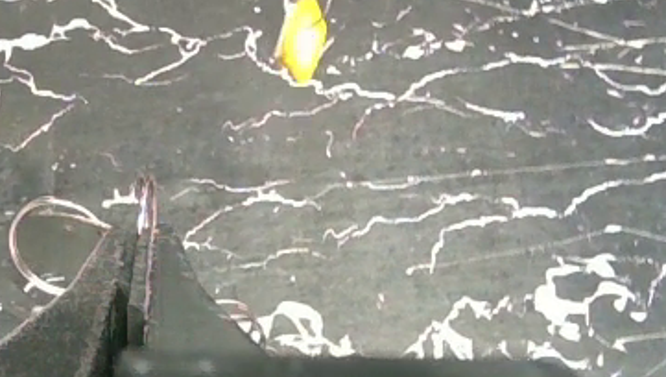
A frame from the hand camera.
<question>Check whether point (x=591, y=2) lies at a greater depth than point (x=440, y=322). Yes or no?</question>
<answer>Yes</answer>
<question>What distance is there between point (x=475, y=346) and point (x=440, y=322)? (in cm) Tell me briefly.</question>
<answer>1.7 centimetres</answer>
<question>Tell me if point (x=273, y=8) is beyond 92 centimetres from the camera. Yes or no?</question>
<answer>No</answer>
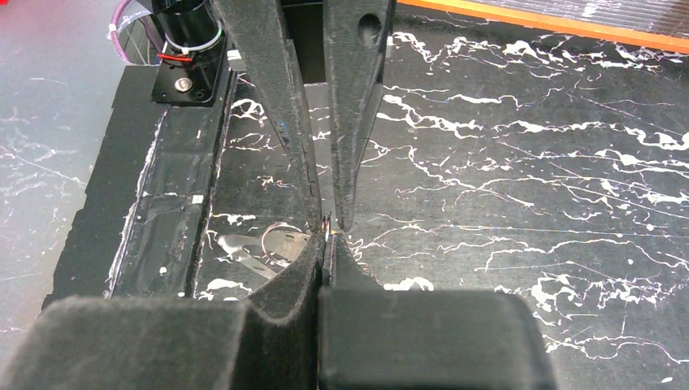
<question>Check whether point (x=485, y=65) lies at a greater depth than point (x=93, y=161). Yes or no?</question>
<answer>Yes</answer>
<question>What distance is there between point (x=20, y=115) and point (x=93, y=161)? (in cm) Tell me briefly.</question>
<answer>11.1 centimetres</answer>
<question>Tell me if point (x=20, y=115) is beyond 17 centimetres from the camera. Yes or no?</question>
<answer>Yes</answer>
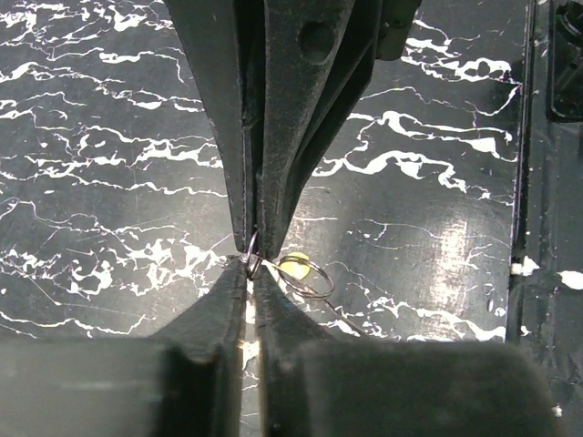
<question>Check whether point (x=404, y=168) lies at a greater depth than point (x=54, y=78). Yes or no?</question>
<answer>No</answer>
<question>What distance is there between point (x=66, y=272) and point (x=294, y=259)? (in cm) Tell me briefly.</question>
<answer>20.7 centimetres</answer>
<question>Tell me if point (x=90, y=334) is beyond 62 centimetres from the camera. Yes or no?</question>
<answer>No</answer>
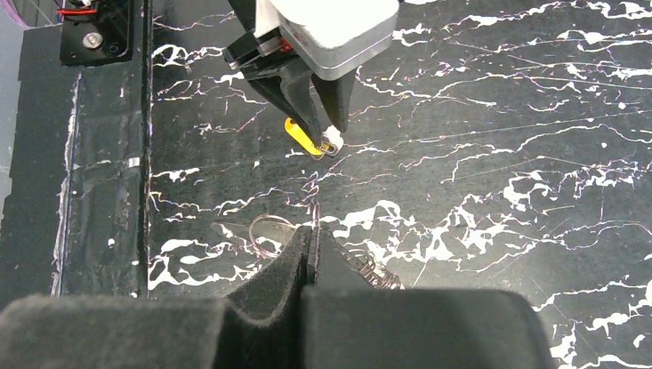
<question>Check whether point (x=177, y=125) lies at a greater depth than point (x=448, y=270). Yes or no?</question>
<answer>Yes</answer>
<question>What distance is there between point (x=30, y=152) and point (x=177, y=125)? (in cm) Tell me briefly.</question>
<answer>13.7 centimetres</answer>
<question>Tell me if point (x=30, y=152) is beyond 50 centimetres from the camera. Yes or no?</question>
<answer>No</answer>
